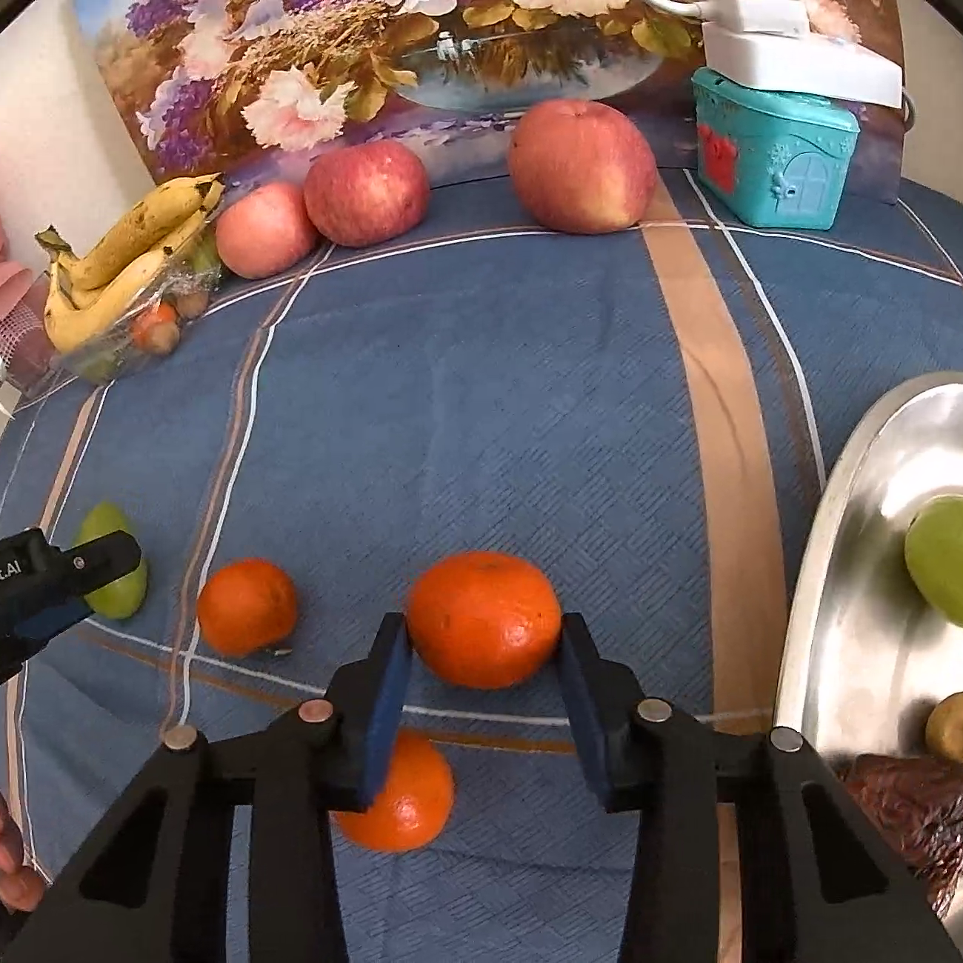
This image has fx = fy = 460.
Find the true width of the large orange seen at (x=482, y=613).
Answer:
About 4 cm across.
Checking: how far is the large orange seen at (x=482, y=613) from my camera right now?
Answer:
Maybe 10 cm.
